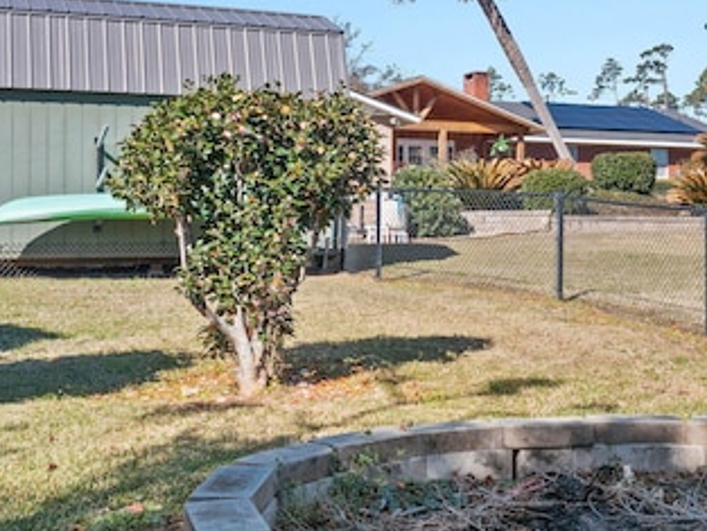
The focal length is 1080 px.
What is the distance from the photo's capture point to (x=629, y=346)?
896cm

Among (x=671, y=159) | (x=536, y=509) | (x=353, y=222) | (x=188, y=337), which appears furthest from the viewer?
(x=671, y=159)

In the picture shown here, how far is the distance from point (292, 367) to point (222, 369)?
1.67 feet

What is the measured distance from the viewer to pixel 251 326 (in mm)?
7273

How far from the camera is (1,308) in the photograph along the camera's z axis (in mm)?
12184

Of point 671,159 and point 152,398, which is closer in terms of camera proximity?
point 152,398

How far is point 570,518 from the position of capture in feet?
12.3

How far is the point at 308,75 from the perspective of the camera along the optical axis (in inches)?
680

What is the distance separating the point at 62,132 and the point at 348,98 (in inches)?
383

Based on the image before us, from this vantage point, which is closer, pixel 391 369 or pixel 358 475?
pixel 358 475

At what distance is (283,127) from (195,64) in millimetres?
10377

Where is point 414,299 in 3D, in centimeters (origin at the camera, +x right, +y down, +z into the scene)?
(71, 39, 1249)

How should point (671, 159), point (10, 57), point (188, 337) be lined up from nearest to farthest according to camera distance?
point (188, 337), point (10, 57), point (671, 159)

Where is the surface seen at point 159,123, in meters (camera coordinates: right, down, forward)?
(-1.22, -0.90, 7.15)

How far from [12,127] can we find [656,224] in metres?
11.3

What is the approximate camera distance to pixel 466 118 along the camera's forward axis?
33.4m

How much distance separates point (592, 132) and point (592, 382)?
35.7 metres

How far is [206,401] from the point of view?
7.11 meters

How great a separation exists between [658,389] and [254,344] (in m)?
2.78

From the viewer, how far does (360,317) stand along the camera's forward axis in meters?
11.0

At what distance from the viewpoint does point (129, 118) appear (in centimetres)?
1637

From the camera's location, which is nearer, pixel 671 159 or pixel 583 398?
pixel 583 398

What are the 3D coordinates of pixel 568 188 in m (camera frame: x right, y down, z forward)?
(4.68, -1.68, 23.35)
